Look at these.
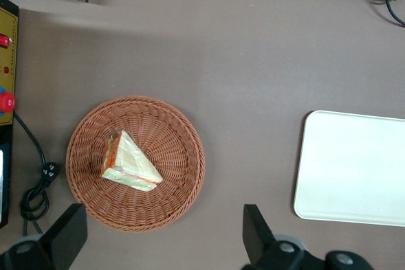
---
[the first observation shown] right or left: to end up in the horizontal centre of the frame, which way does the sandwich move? right
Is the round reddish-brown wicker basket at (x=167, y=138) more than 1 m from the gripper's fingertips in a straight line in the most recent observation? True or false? false
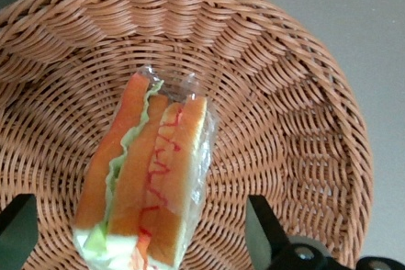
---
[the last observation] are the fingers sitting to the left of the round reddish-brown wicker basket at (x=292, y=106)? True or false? true
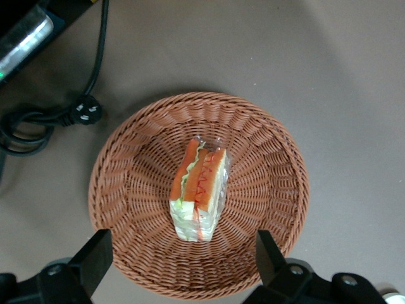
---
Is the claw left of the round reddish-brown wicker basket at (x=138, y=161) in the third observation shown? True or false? false
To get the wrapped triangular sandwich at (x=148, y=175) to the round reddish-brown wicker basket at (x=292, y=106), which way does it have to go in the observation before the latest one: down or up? up
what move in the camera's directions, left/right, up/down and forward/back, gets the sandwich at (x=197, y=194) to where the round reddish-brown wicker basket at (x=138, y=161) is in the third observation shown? left 0.087 m, up 0.031 m and forward 0.096 m
